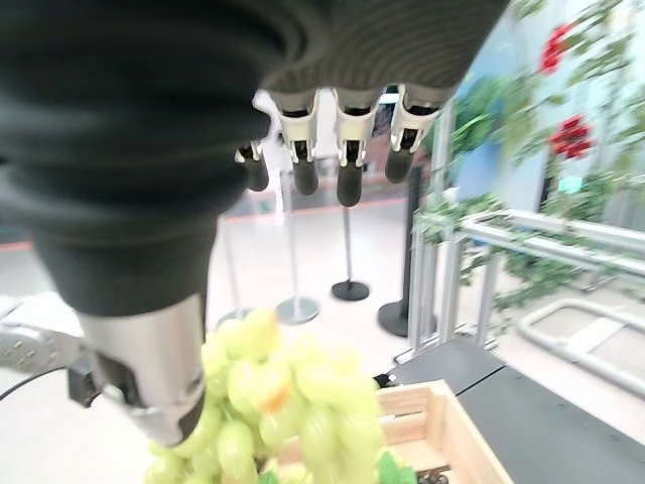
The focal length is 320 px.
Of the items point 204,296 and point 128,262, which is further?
point 204,296

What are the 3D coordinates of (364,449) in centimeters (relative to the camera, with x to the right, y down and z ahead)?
(3.6, 12.3, 20.5)

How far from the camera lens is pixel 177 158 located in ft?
0.215

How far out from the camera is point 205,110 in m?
0.062

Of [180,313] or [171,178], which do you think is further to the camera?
[180,313]

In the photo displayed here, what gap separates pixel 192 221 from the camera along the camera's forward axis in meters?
0.094

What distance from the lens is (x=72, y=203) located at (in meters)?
0.076

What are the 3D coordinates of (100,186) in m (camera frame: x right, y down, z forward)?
(-0.052, -0.018, 0.081)

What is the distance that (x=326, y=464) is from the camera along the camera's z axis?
205 millimetres

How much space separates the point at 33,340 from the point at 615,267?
1.077 metres

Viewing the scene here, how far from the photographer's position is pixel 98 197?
0.271ft

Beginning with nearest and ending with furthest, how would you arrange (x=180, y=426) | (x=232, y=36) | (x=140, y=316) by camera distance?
(x=232, y=36)
(x=140, y=316)
(x=180, y=426)

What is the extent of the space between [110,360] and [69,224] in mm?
71

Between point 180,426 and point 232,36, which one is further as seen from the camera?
point 180,426

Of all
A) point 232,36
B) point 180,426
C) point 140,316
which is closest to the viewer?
point 232,36

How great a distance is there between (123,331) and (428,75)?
0.128m

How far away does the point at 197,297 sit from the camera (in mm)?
128

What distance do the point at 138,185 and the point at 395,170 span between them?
0.153 meters

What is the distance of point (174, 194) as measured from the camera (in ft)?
0.291

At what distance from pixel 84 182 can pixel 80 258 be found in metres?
0.030

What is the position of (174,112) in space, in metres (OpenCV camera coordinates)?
(-0.025, -0.027, 0.059)

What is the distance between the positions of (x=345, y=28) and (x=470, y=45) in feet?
0.102

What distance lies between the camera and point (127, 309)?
0.111 m
